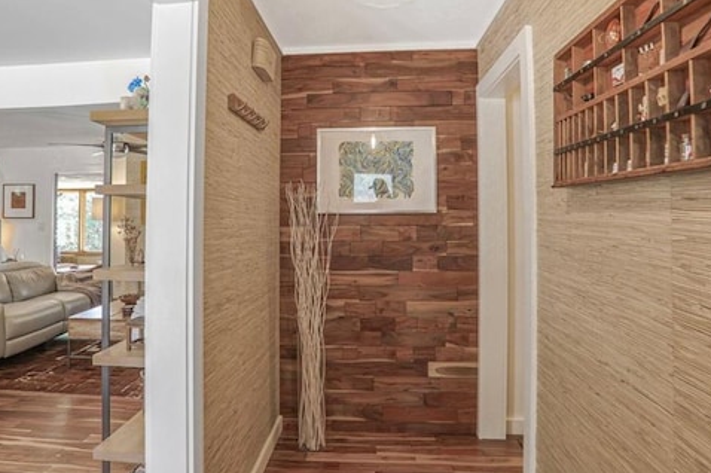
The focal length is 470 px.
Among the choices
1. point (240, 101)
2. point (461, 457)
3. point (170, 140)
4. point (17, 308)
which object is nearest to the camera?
point (170, 140)

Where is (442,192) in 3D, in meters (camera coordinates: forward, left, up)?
(3.09, -0.56, 0.29)

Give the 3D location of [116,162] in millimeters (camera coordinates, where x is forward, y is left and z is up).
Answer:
(2228, 1172, 361)

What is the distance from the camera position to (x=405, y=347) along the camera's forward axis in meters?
3.12

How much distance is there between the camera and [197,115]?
1.59m

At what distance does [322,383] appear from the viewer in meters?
2.97

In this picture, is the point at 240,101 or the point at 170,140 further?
the point at 240,101

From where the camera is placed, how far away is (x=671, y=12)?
1044mm

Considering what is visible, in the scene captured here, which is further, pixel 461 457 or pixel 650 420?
pixel 461 457

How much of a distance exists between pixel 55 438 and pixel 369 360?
82.3 inches

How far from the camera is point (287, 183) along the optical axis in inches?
121

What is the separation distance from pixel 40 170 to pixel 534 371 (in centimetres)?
839

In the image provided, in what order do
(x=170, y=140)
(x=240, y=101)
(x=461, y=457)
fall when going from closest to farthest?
(x=170, y=140) < (x=240, y=101) < (x=461, y=457)

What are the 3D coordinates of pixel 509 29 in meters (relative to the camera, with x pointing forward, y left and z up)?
(2.33, -0.76, 1.03)

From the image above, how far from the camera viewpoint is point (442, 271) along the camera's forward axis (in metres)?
3.10

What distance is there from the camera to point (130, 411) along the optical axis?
136 inches

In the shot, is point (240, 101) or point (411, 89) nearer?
point (240, 101)

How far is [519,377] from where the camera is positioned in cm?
318

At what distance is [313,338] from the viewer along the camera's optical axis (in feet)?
9.61

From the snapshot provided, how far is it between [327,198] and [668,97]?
2.17 m

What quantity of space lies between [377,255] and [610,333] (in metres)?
1.77

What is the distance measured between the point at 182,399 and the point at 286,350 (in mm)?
1530

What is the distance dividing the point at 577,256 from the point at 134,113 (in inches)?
72.2
